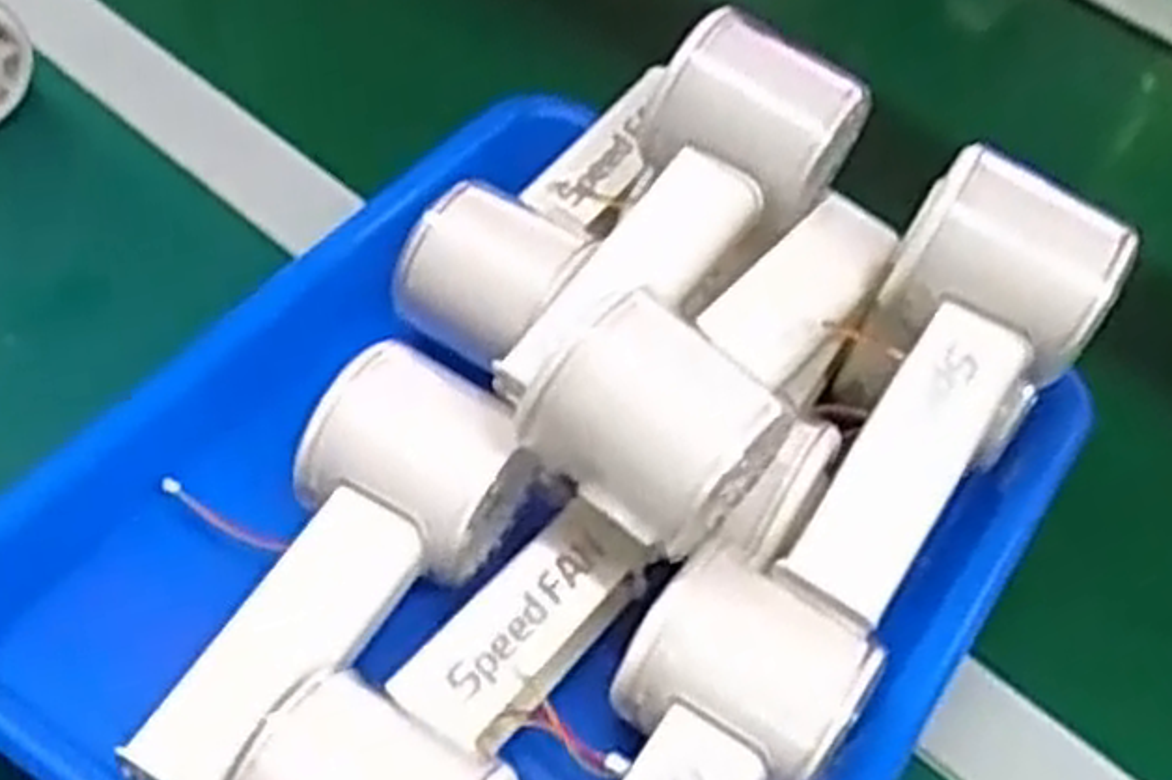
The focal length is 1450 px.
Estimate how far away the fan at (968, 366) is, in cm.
44.6
